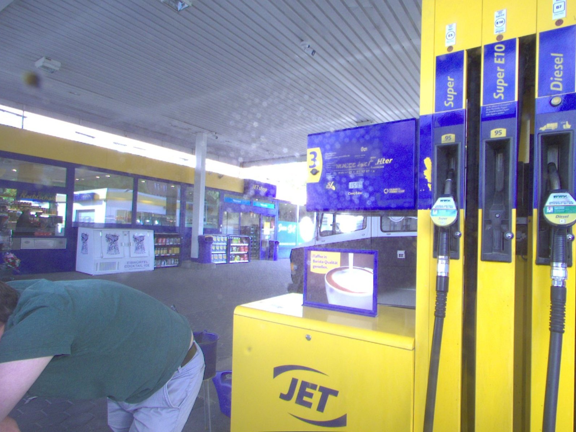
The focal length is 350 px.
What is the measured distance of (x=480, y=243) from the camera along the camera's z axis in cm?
124

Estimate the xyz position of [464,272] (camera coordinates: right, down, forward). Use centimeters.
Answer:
(246, 74, 468)

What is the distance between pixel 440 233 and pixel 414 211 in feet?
0.71

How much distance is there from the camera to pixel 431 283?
16.2ft

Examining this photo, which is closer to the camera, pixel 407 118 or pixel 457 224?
pixel 457 224

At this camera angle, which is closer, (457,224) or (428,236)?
(457,224)

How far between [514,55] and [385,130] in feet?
1.73

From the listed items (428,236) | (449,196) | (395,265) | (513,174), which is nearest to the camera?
(513,174)

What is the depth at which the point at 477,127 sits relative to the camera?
3.63 feet

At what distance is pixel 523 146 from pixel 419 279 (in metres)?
4.22

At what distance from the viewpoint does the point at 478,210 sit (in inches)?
48.7

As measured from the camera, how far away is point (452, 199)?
113cm

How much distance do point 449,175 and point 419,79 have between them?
1.29 feet

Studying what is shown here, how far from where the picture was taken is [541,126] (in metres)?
0.99

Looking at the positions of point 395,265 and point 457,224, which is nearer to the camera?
point 457,224

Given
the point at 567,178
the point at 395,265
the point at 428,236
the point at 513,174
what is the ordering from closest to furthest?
the point at 567,178
the point at 513,174
the point at 428,236
the point at 395,265

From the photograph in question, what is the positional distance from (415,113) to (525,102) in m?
0.37

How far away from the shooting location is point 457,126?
4.35ft

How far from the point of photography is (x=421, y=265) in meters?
5.04

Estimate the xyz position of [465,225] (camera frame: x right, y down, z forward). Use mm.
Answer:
(537, 28, 1024)

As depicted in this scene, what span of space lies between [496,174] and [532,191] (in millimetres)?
226

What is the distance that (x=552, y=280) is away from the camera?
13.4 feet

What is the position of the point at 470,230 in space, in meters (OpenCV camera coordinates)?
(0.64, 0.05, 1.18)
